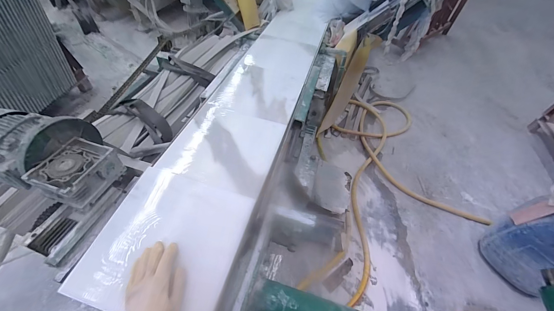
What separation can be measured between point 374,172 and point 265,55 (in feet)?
3.586

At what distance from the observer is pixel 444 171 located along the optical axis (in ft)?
5.518

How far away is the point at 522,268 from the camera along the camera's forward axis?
112.8 centimetres

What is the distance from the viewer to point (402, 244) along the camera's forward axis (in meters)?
1.341

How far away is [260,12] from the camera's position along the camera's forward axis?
1.291m

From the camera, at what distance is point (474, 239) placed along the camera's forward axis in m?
1.381

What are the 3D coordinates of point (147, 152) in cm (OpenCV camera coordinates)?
(-41.8, -1.0, 75.1)

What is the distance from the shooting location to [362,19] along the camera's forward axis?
114.8cm

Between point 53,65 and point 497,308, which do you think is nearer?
point 497,308

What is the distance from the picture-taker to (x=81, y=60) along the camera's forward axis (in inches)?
82.72

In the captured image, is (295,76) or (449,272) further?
(449,272)

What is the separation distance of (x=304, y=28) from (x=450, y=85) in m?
1.833

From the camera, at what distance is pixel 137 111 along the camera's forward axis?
98.4 centimetres

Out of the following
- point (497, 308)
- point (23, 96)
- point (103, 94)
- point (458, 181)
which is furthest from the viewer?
point (103, 94)

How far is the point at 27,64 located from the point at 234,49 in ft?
4.051

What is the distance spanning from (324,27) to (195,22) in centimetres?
132.7

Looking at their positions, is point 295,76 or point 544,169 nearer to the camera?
point 295,76

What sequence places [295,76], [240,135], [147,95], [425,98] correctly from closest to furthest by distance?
[240,135] → [295,76] → [147,95] → [425,98]

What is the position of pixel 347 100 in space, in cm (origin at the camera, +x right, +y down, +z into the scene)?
(45.5, -35.9, 150.7)

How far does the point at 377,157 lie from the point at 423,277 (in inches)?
31.40

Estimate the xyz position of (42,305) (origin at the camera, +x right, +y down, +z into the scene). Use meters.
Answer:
(-1.023, 0.654, 1.018)

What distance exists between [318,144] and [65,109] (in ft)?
5.957

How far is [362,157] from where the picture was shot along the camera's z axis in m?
1.695
